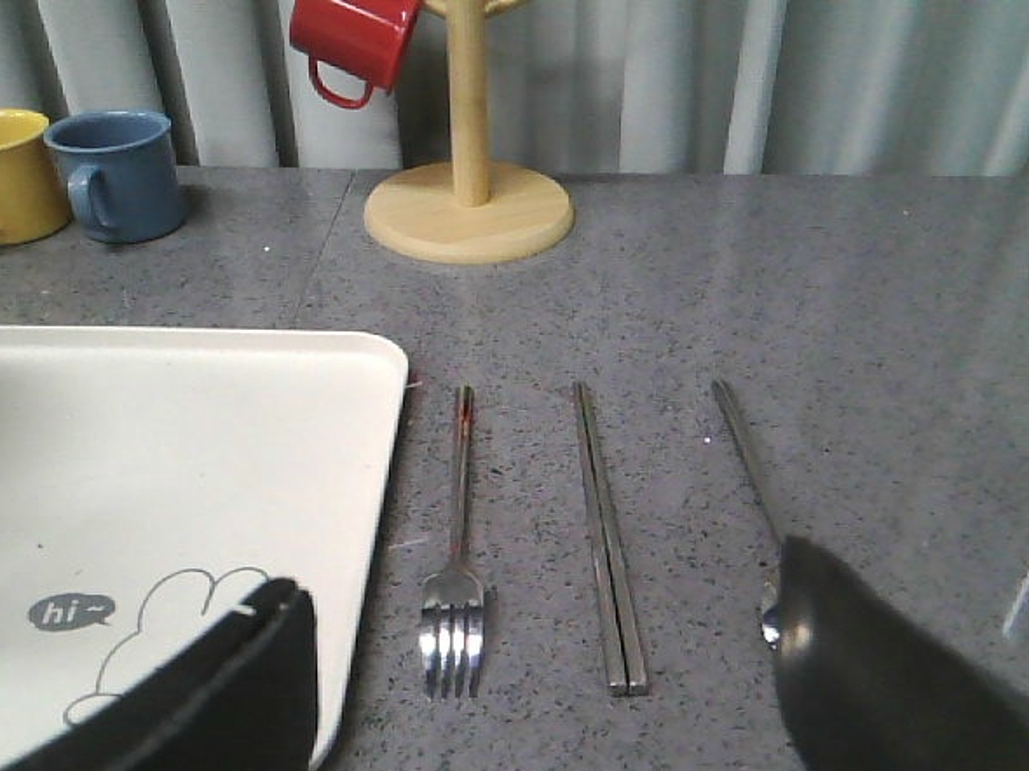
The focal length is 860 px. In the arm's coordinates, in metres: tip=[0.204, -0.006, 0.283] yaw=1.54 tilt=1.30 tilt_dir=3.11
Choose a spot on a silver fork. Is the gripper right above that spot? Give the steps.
Silver fork: pixel (457, 578)
Spot straight below the gripper: below the image
Offset right in the image ≈ -0.040 m
Offset up in the image ≈ 0.157 m
Image right, in the arm's axes = (cos(yaw), sin(yaw)) = (cos(1.54), sin(1.54)) = (0.031, 1.000)
Image up, in the arm's axes = (-sin(yaw), cos(yaw)) = (-1.000, 0.031)
Move = offset right * image right + offset up * image up = -0.040 * (0.031, 1.000) + 0.157 * (-1.000, 0.031) = (-0.158, -0.035) m
Goal = tip + move = (0.204, -0.006) + (-0.158, -0.035) = (0.046, -0.041) m
Distance to move = sqrt((-0.158)^2 + (-0.035)^2) = 0.162 m
Lined up (within 0.02 m)? 0.162 >= 0.02, so no
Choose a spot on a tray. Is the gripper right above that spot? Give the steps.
Tray: pixel (177, 473)
Spot straight below the gripper: below the image
Offset right in the image ≈ -0.172 m
Offset up in the image ≈ 0.224 m
Image right, in the arm's axes = (cos(yaw), sin(yaw)) = (cos(1.54), sin(1.54)) = (0.031, 1.000)
Image up, in the arm's axes = (-sin(yaw), cos(yaw)) = (-1.000, 0.031)
Move = offset right * image right + offset up * image up = -0.172 * (0.031, 1.000) + 0.224 * (-1.000, 0.031) = (-0.229, -0.165) m
Goal = tip + move = (0.204, -0.006) + (-0.229, -0.165) = (-0.025, -0.171) m
Distance to move = sqrt((-0.229)^2 + (-0.165)^2) = 0.282 m
Lined up (within 0.02 m)? 0.282 >= 0.02, so no
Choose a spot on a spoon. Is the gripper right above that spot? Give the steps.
Spoon: pixel (750, 473)
Spot straight below the gripper: below the image
Offset right in the image ≈ 0.092 m
Offset up in the image ≈ 0.229 m
Image right, in the arm's axes = (cos(yaw), sin(yaw)) = (cos(1.54), sin(1.54)) = (0.031, 1.000)
Image up, in the arm's axes = (-sin(yaw), cos(yaw)) = (-1.000, 0.031)
Move = offset right * image right + offset up * image up = 0.092 * (0.031, 1.000) + 0.229 * (-1.000, 0.031) = (-0.226, 0.099) m
Goal = tip + move = (0.204, -0.006) + (-0.226, 0.099) = (-0.022, 0.093) m
Distance to move = sqrt((-0.226)^2 + 0.099^2) = 0.247 m
Lined up (within 0.02 m)? 0.247 >= 0.02, so no
